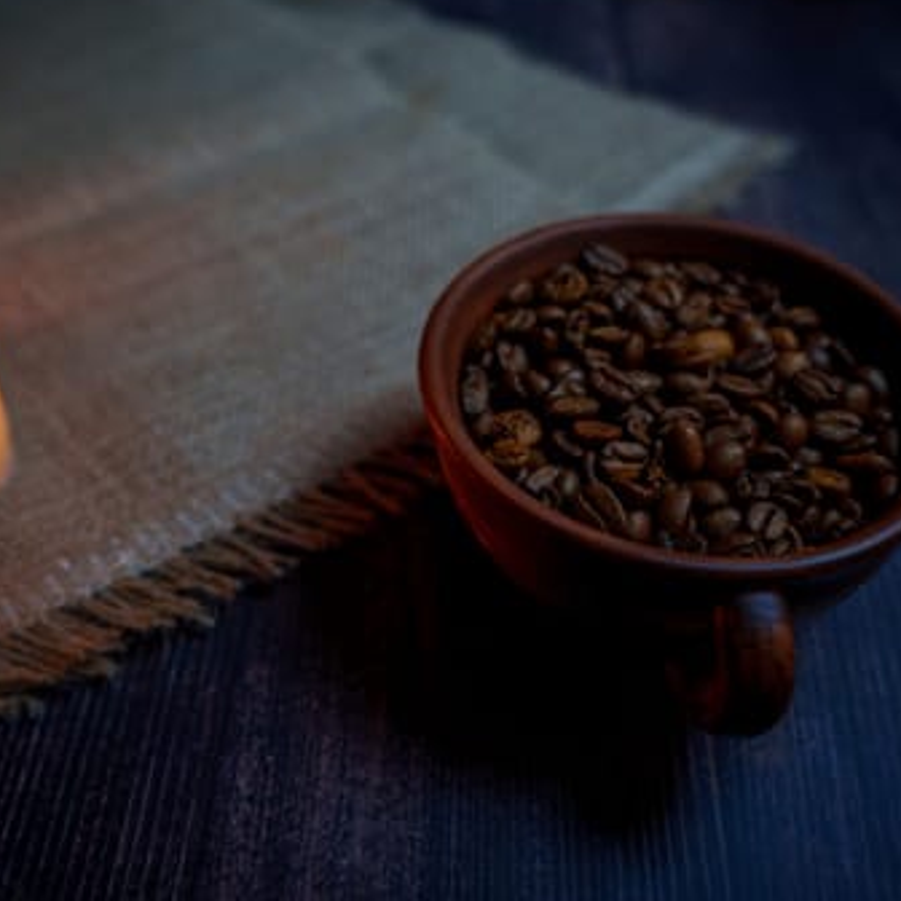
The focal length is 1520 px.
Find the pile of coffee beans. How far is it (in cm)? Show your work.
Pixel: (682, 406)
Edges: (473, 347), (896, 470)
Size in the image = √((896 - 473)² + (470 - 347)²) = 441 px
Real size ≈ 8.7 cm
Distance = focal length · real size / size in the image = 1520 · 8.7 / 441 = 30.0 cm
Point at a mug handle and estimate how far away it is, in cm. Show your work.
Pixel: (736, 666)
Edges: (703, 728), (776, 591)
Size in the image = √((776 - 703)² + (728 - 591)²) = 155 px
Real size ≈ 2.6 cm
Distance = focal length · real size / size in the image = 1520 · 2.6 / 155 = 25.5 cm
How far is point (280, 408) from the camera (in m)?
0.365
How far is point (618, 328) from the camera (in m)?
0.313
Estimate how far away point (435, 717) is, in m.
0.298
